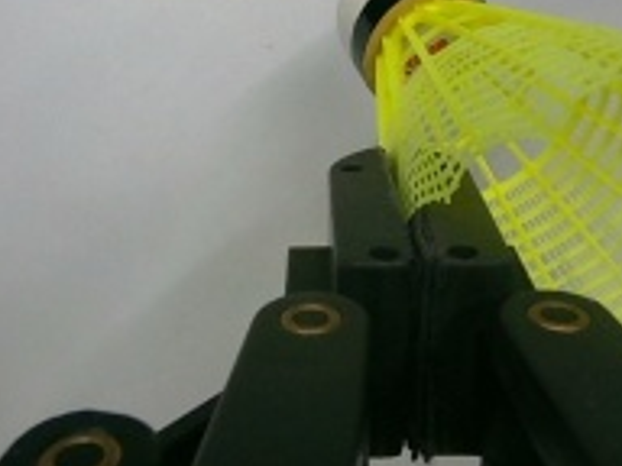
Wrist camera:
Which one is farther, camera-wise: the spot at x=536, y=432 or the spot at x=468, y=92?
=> the spot at x=468, y=92
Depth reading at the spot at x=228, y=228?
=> ~17.1 cm
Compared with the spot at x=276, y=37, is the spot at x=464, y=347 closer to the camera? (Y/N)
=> Y
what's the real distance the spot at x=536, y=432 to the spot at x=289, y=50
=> ~13.9 cm
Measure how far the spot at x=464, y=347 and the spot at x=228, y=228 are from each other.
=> ~9.7 cm
